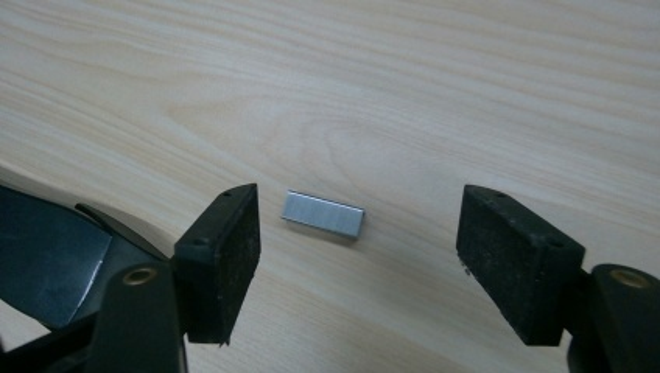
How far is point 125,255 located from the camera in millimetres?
145

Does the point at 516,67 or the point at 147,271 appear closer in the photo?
the point at 147,271

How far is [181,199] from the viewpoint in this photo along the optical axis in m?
0.166

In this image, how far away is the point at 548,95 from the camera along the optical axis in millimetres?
151

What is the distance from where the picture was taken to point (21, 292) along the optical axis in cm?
14.8

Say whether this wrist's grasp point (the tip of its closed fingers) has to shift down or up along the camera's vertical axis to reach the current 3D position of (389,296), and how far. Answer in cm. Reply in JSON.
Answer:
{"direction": "down", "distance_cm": 3.9}

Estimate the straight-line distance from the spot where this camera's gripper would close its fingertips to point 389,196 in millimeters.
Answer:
42

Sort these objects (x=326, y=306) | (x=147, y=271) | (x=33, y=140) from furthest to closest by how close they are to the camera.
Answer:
1. (x=33, y=140)
2. (x=326, y=306)
3. (x=147, y=271)

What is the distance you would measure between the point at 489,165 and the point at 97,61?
0.222 metres

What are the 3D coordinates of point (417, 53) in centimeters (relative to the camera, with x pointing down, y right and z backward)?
(-6.5, 4.4, -16.6)

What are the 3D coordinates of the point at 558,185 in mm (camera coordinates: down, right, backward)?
(0, 96, -140)

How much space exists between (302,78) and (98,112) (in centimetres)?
11.7

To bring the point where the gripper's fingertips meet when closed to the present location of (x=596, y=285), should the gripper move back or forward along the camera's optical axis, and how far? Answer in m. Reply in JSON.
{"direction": "back", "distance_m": 0.049}

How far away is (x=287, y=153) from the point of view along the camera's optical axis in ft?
0.535

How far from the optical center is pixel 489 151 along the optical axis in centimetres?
14.8

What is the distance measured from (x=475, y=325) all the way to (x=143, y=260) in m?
0.140

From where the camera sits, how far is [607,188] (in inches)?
5.40

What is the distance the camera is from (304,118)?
166mm

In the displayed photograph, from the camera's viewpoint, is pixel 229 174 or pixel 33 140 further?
pixel 33 140

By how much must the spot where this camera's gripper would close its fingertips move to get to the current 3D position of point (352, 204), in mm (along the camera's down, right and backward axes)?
(2, 2, -39)

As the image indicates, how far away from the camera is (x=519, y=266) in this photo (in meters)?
0.074

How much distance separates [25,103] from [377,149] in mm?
207

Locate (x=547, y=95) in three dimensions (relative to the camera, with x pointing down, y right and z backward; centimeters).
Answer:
(-4.1, 9.8, -15.1)

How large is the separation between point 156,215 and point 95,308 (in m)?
0.047

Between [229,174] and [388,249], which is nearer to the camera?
[388,249]

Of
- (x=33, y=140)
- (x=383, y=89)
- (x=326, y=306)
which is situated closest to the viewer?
(x=326, y=306)

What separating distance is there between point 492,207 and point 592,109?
0.103m
